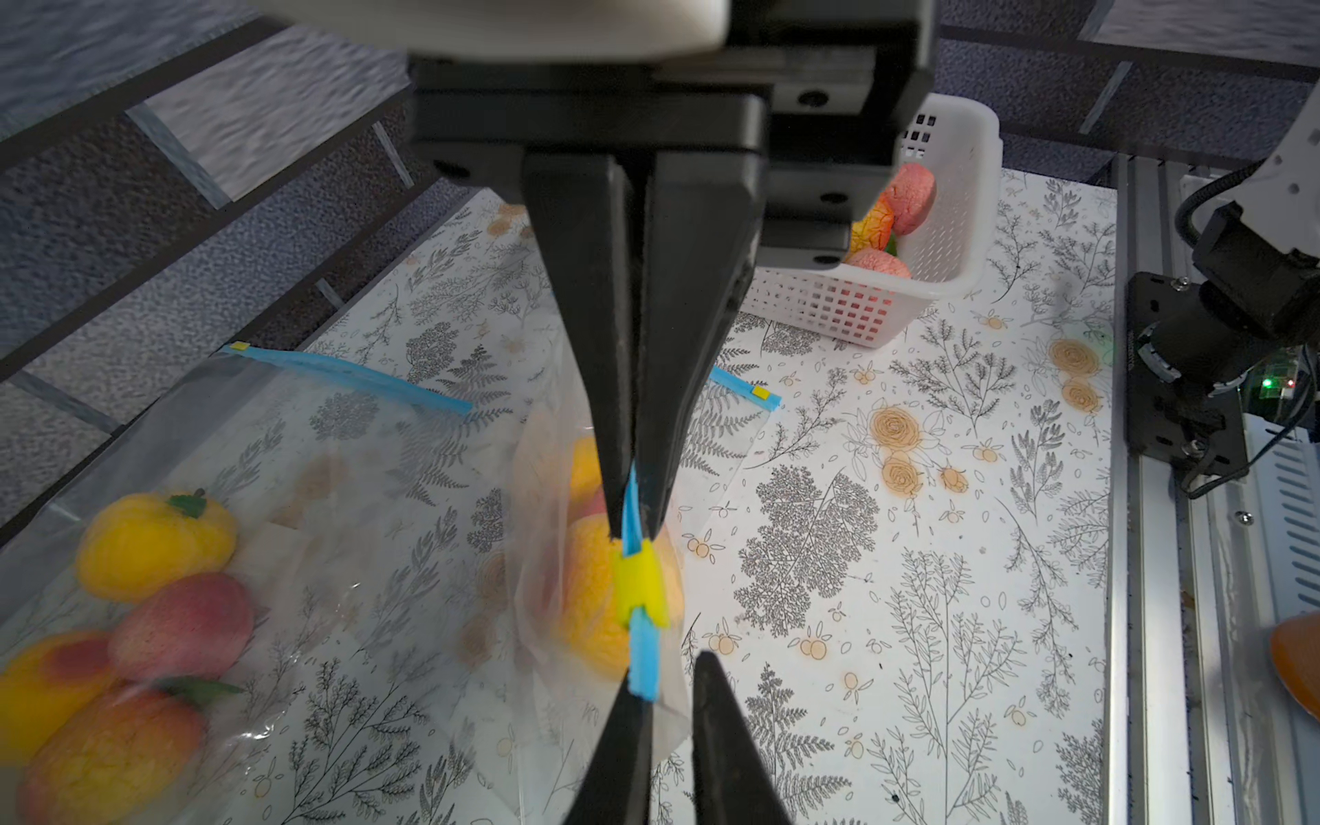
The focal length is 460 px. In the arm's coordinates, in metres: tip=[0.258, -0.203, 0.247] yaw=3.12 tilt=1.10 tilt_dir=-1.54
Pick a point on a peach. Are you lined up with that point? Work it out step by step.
Peach: at (185, 634)
Where the gripper would land if lowered straight down: (706, 735)
Gap right in the image: about -0.311 m
Gap up in the image: about 0.046 m
Image right, in the arm's axes = (cos(yaw), sin(yaw)) = (cos(3.12), sin(3.12)) = (-1.000, 0.022)
Image up, in the arm's axes = (-sin(yaw), cos(yaw)) = (-0.022, -1.000)
Move = gap right * image right + gap up * image up = -0.311 * (-1.000, 0.022) + 0.046 * (-0.022, -1.000) = (0.310, -0.053) m
New position = tip + move = (0.258, -0.203) + (0.310, -0.053) = (0.568, -0.256) m
Distance to move = sqrt(0.310^2 + (-0.053)^2) = 0.314 m
Lined up (within 0.02 m)? 0.314 >= 0.02, so no
